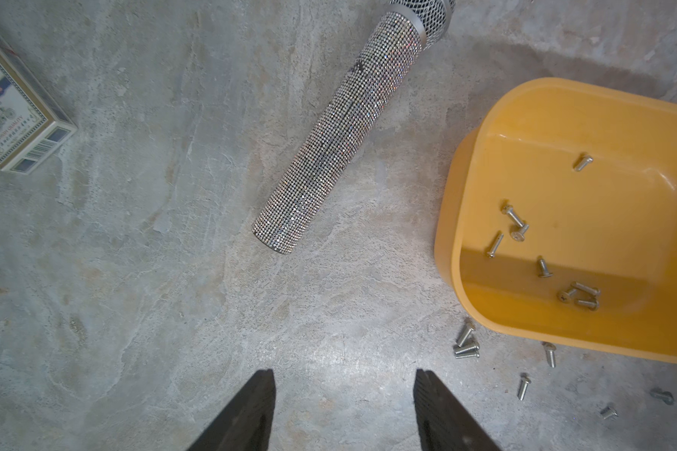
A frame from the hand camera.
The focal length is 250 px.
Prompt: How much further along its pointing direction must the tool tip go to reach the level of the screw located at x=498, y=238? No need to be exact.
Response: 0.14m

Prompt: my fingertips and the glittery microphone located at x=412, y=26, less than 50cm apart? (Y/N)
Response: Y

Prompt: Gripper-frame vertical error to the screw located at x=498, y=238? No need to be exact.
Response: down 0.02m

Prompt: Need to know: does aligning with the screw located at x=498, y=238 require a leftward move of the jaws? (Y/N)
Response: N

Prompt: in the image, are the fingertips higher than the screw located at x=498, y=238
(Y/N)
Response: N

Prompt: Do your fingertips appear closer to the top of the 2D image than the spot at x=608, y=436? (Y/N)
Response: Y

